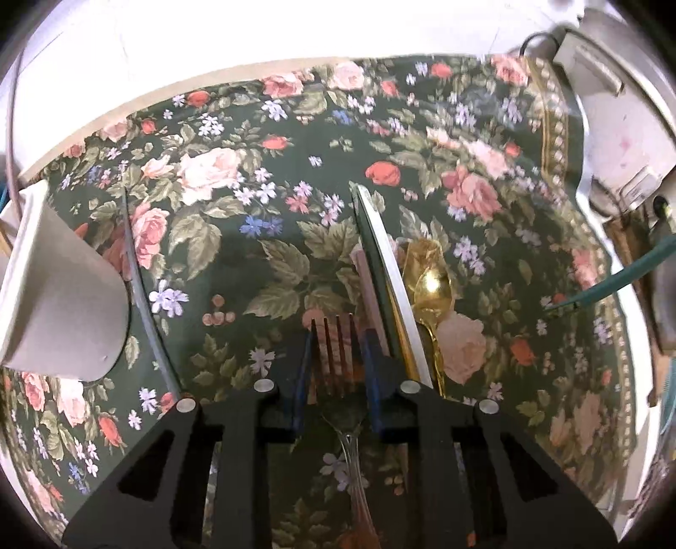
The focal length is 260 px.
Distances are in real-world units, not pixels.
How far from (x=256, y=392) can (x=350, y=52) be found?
30.8cm

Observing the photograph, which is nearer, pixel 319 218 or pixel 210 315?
pixel 210 315

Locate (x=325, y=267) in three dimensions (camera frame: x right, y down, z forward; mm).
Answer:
(-8, -3, 147)

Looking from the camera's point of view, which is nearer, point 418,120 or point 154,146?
point 154,146

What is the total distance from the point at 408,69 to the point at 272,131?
165 millimetres

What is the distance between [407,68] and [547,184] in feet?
0.68

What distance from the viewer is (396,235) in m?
0.16

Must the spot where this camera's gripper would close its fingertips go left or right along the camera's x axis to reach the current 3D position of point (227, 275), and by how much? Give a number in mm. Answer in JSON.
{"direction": "left", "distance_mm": 63}

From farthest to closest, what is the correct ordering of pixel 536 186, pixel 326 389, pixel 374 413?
pixel 536 186, pixel 326 389, pixel 374 413

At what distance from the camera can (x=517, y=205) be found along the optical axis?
7.45 inches

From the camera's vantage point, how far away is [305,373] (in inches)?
3.42

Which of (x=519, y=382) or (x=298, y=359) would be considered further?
(x=519, y=382)

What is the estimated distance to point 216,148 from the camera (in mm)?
177

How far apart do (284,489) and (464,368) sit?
0.391 feet

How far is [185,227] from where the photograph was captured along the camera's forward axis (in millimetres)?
147

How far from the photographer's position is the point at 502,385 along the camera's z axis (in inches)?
4.93

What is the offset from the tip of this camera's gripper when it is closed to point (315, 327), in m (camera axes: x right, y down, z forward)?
(-0.012, -0.007, 0.000)

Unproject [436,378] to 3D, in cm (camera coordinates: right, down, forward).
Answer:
(5.3, 5.7, 12.4)

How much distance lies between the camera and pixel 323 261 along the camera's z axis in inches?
5.86

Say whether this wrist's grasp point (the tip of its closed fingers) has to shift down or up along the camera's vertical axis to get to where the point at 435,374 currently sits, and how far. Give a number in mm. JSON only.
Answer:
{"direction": "down", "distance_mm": 20}

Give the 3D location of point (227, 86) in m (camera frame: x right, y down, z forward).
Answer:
(-0.113, -0.188, 0.195)

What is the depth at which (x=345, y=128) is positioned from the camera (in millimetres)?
201

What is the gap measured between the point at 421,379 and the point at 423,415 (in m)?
0.04

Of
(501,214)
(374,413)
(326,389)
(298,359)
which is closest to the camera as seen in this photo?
(374,413)

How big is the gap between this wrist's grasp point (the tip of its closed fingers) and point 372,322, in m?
0.02

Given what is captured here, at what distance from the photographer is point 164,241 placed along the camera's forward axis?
141mm

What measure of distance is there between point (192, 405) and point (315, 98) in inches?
10.14
